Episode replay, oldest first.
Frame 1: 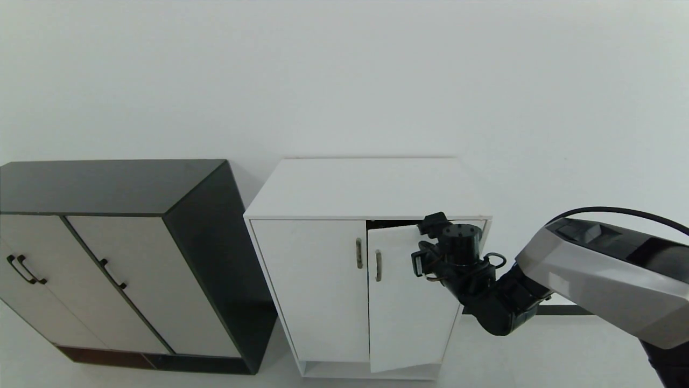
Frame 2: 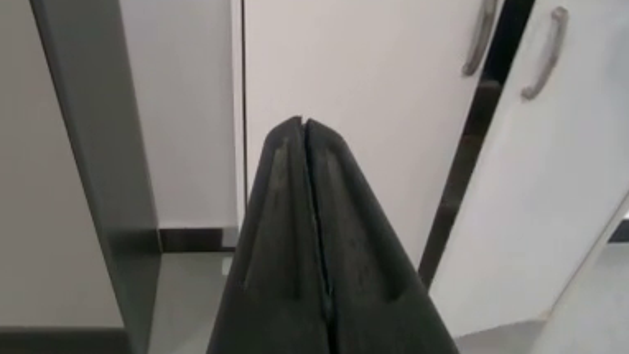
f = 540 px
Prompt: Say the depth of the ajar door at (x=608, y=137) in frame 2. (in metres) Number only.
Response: 0.642

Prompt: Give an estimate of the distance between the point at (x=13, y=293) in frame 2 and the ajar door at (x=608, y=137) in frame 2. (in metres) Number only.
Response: 0.782

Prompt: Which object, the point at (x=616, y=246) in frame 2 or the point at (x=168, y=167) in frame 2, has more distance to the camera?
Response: point at (x=616, y=246) in frame 2

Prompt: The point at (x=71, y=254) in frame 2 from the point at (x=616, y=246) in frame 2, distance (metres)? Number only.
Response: 1.059

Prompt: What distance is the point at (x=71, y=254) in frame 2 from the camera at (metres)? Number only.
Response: 0.684

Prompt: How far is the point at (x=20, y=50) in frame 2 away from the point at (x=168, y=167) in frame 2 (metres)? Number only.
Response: 0.493

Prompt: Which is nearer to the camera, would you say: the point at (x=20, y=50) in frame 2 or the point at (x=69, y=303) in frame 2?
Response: point at (x=20, y=50) in frame 2

